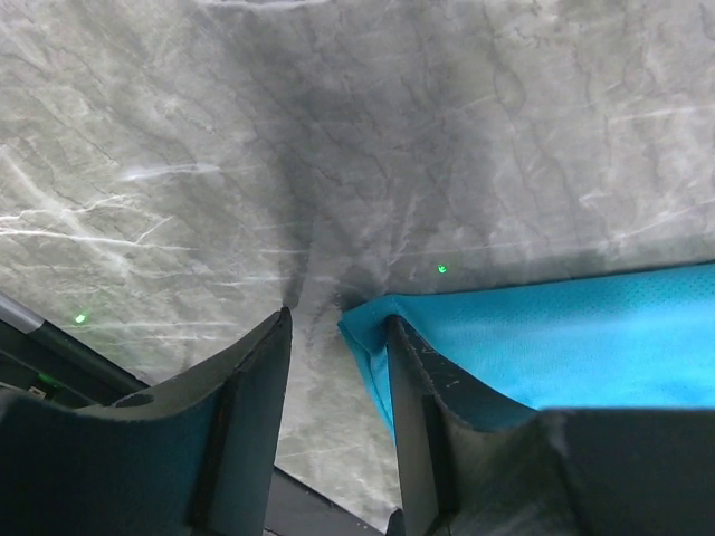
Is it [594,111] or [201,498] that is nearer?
[201,498]

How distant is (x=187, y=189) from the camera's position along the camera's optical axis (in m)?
0.118

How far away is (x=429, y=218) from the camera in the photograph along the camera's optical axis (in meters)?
0.122

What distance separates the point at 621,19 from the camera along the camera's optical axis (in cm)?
8.5

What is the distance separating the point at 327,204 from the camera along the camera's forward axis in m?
0.120

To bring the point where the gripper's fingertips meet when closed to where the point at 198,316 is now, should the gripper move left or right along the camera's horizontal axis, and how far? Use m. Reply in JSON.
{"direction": "left", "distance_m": 0.051}

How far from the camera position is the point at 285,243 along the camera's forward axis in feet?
0.429

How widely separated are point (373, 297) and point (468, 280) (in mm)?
31

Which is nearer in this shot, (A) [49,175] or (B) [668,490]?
(B) [668,490]

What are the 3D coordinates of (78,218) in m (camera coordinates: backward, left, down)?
(-0.127, 0.081, -0.015)

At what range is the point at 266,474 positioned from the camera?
113 mm

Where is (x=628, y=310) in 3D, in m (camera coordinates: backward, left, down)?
(-0.138, -0.087, 0.013)

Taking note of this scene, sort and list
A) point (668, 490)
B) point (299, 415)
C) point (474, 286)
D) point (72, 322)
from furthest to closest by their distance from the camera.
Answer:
point (299, 415) > point (72, 322) > point (474, 286) > point (668, 490)

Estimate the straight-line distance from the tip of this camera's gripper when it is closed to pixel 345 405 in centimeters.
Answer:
6.8

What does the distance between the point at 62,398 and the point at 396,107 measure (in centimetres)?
17.6

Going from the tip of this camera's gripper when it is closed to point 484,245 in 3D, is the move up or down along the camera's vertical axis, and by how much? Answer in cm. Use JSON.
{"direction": "up", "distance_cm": 2.5}

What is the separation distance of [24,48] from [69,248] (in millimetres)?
62

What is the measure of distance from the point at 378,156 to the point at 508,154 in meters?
0.032

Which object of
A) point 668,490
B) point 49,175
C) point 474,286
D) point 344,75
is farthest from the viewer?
point 474,286

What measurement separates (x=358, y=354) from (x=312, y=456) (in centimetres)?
11.1

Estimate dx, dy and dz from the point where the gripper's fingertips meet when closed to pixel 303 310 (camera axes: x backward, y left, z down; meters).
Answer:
(-0.003, 0.012, -0.004)

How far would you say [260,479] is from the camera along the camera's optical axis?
0.350 feet

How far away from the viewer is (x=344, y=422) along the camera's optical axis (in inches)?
8.37

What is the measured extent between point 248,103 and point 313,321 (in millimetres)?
80

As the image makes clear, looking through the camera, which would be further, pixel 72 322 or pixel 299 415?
pixel 299 415

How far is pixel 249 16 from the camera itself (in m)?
0.087

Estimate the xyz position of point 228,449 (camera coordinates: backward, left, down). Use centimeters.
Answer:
(-8.0, 2.3, 3.3)
